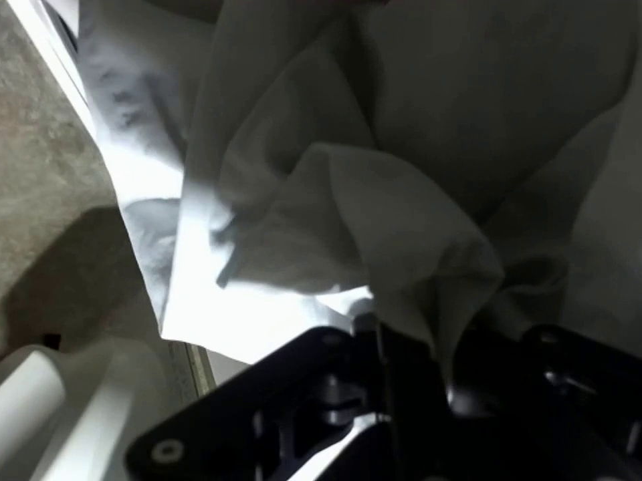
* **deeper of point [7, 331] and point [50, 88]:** point [7, 331]
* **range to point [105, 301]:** 1.29 metres
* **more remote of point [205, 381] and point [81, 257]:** point [81, 257]
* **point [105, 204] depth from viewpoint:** 1.15 metres
